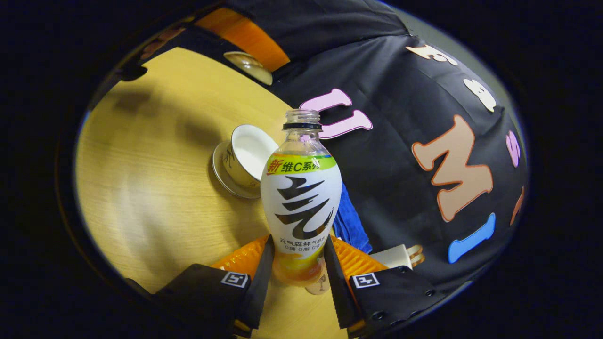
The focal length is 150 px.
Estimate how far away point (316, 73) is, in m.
0.593
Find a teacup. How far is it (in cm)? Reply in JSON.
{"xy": [252, 145], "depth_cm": 19.7}
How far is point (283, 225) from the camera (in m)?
0.094
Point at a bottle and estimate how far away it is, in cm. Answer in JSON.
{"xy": [300, 182], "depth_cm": 8.7}
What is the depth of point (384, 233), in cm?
45.9
